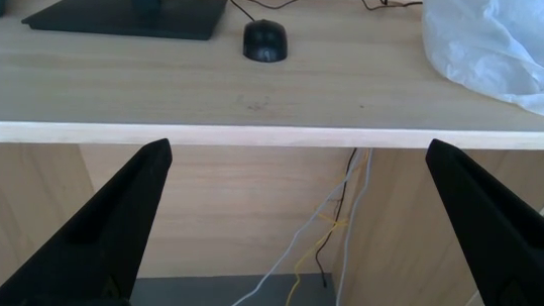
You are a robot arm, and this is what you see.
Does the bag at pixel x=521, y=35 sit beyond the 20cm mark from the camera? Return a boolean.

True

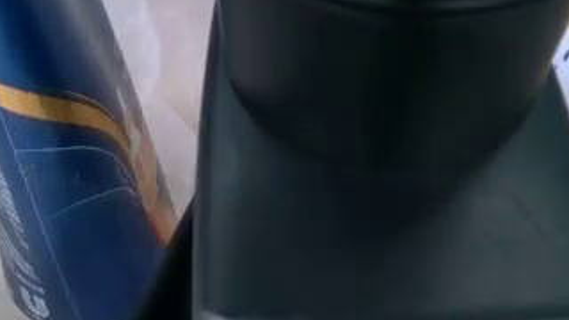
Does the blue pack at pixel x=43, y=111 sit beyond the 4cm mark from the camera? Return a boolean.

True

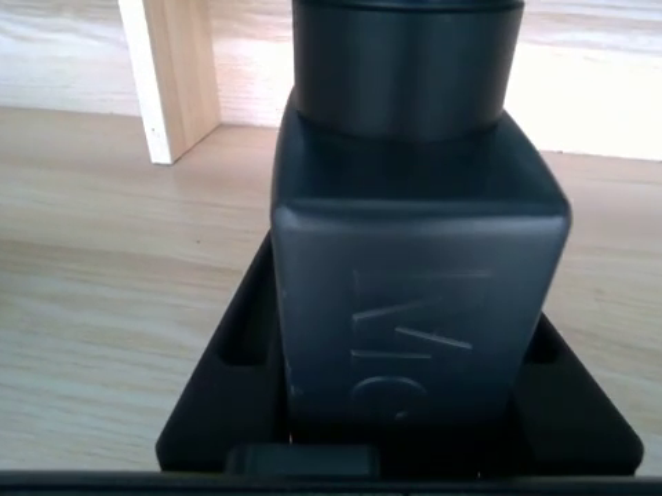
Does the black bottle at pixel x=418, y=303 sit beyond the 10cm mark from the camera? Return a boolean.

False

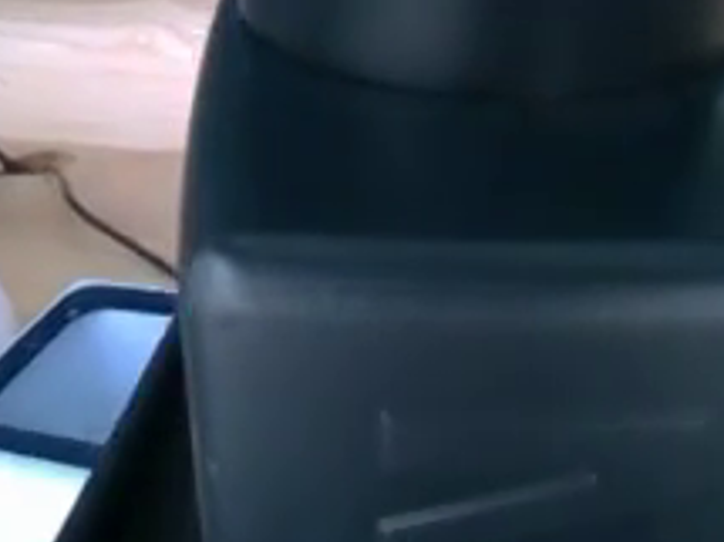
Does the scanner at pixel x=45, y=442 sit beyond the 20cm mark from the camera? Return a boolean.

True

